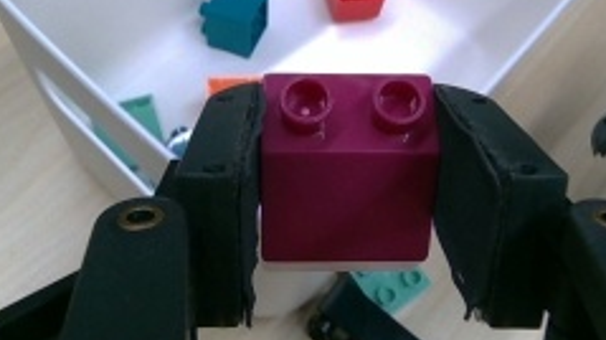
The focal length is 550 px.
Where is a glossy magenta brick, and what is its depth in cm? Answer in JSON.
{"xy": [348, 140], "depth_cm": 9.4}
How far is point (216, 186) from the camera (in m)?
0.073
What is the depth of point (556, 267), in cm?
7.3
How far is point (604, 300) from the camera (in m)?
0.058
